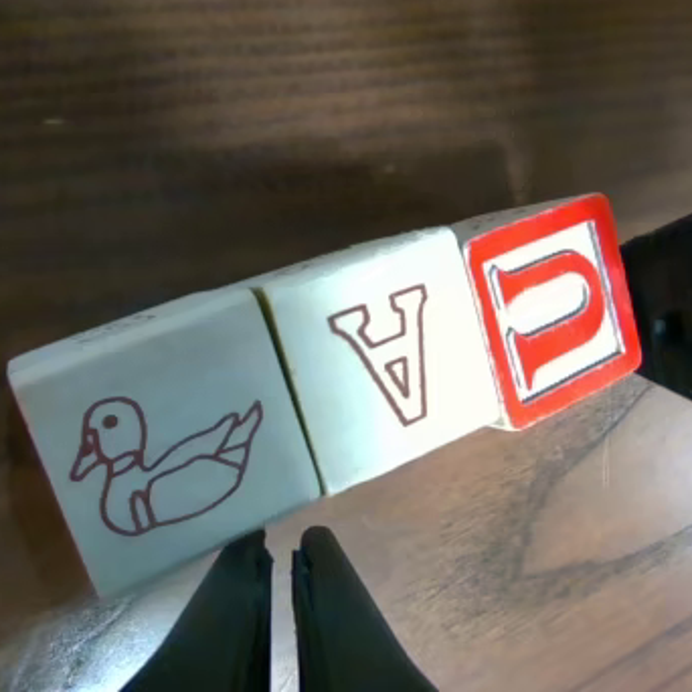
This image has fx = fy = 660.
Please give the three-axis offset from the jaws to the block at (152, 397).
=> 0.01 m to the left; 0.03 m up; 0.00 m back.
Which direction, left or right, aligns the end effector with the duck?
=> Left.
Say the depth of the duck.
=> 0.08 m.
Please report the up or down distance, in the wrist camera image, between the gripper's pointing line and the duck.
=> 0.02 m up.
